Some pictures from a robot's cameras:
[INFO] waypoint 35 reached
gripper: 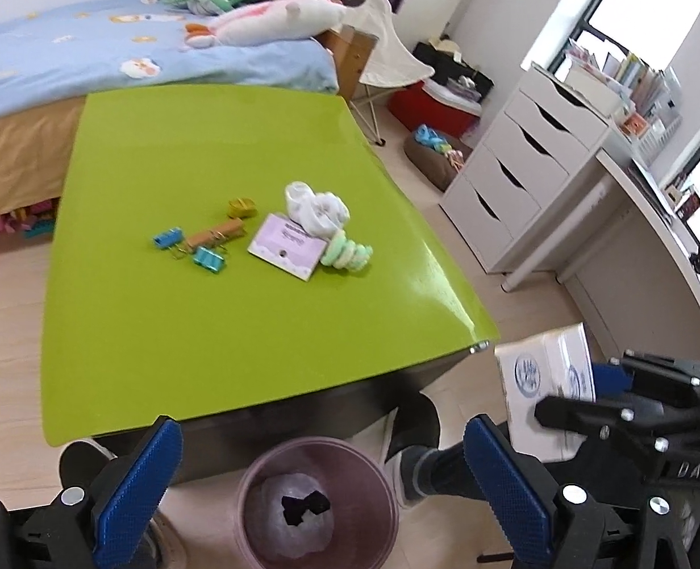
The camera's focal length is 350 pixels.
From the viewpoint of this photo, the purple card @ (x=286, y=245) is 13 in away.
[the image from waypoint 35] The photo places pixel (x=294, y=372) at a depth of 11 in.
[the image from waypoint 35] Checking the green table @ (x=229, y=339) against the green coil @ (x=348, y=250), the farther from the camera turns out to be the green coil.
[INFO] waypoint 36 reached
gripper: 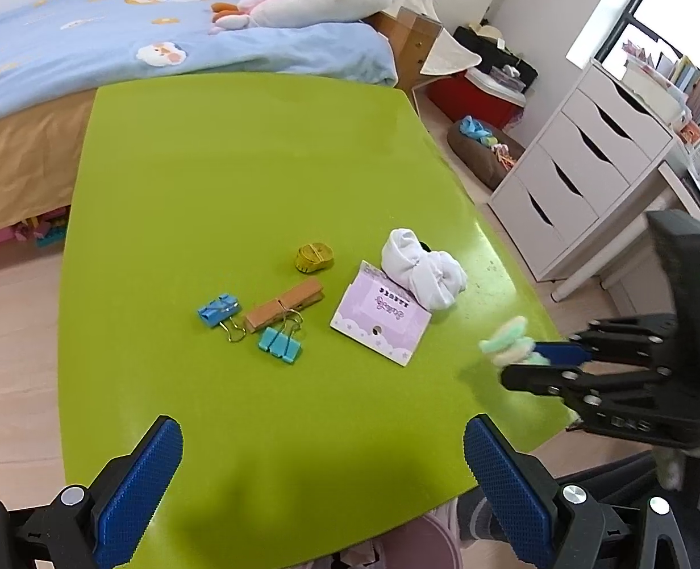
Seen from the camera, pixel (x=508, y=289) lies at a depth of 14 in.
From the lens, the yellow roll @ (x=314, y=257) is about 10 in away.
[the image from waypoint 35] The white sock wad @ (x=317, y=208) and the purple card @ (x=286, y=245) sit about 2 in from each other.
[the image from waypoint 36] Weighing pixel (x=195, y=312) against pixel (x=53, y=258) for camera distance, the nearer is pixel (x=195, y=312).
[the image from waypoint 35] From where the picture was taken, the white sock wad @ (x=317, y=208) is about 13 in away.
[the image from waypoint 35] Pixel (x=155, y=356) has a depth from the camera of 9 in.
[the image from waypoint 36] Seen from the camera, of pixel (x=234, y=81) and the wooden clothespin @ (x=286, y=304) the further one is pixel (x=234, y=81).
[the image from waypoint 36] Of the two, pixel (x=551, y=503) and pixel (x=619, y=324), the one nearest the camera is pixel (x=551, y=503).
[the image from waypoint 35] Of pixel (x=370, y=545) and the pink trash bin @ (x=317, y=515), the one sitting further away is the pink trash bin @ (x=317, y=515).
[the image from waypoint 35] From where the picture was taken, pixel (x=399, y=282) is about 15 in away.
